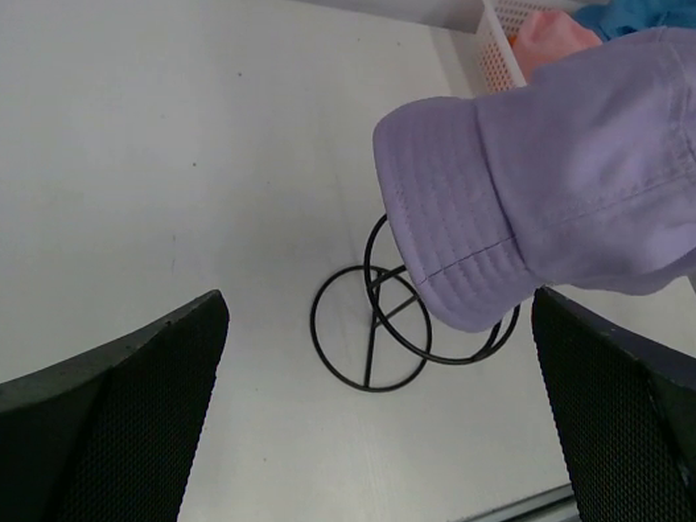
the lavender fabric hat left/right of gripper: right
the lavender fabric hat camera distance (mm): 215
